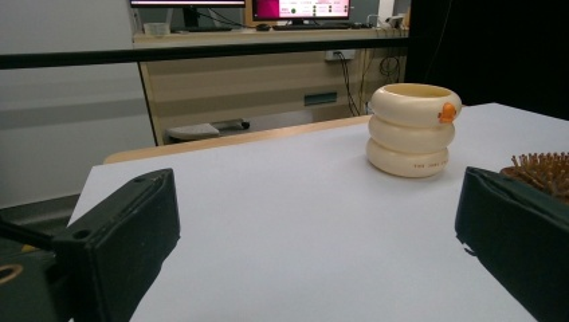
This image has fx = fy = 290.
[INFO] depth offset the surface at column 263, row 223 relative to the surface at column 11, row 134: -0.89 m
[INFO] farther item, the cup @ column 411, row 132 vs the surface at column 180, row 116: the surface at column 180, row 116
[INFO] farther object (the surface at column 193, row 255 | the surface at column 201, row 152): the surface at column 201, row 152
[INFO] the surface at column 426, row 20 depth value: 1.37 m
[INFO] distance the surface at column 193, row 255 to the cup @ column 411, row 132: 0.26 m
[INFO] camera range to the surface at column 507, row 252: 0.07 m
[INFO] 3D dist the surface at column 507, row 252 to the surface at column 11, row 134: 1.61 m
